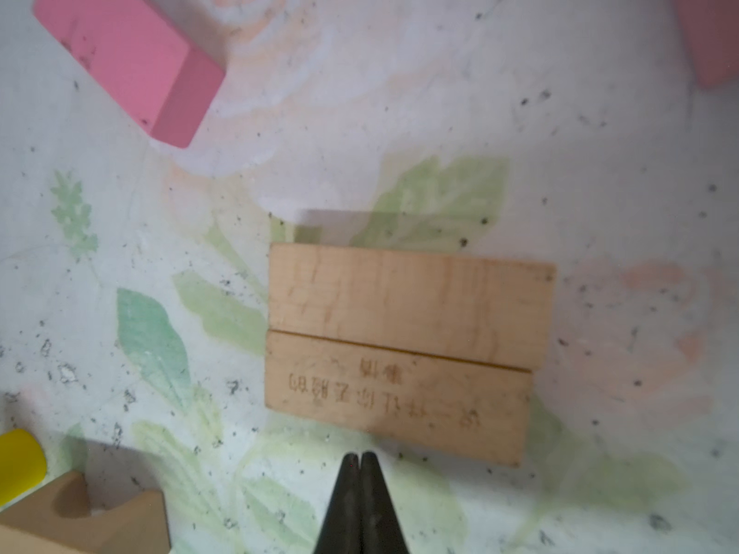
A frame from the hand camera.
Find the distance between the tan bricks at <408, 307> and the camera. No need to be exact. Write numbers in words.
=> Eight centimetres
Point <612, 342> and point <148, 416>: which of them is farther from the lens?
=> Point <148, 416>
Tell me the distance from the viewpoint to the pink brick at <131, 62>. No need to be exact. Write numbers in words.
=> Nine centimetres
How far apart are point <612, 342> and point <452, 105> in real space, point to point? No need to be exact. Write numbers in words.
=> Seven centimetres
